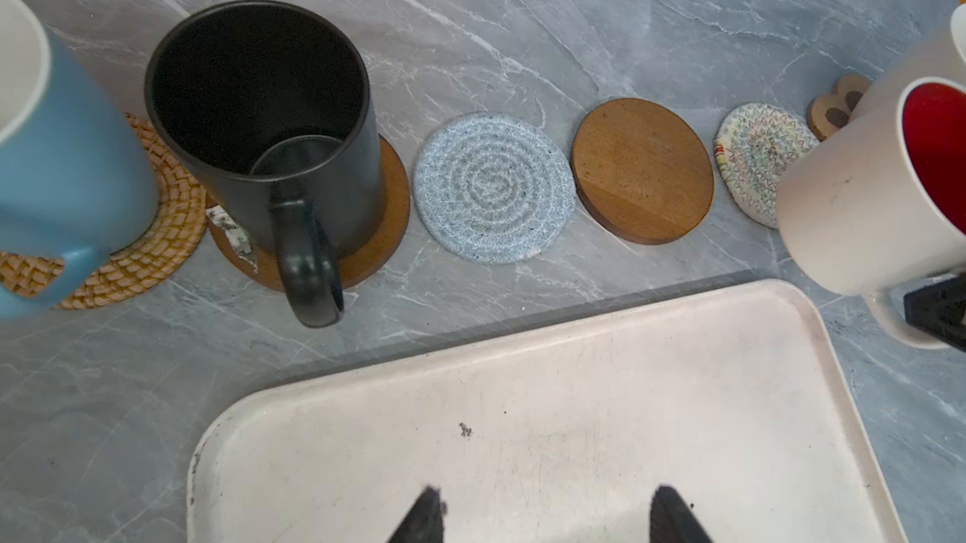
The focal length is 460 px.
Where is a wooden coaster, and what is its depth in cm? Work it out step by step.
Position in the image: (642, 165)
Edge pixels: (586, 117), (695, 225)
Apparent size = √((695 - 586)² + (225 - 117)²) = 153 px
True size ≈ 10.8 cm
Depth = focal length × true size / apparent size = 460 × 10.8 / 153 = 32.5 cm
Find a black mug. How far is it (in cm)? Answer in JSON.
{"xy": [259, 99], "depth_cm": 23.9}
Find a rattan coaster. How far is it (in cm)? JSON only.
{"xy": [154, 257], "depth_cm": 24.9}
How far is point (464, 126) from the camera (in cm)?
31.8
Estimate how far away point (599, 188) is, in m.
0.32
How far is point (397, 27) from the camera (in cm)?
34.0
